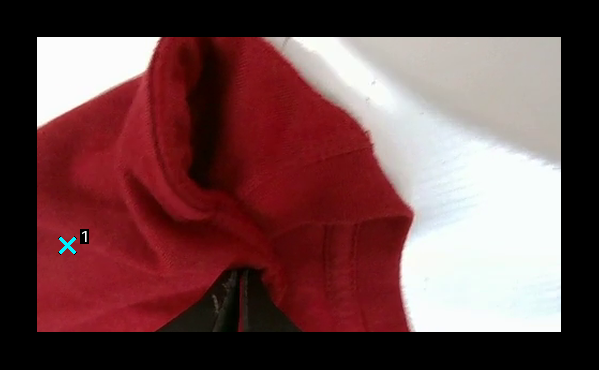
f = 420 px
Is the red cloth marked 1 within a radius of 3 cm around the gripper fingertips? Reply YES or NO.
NO
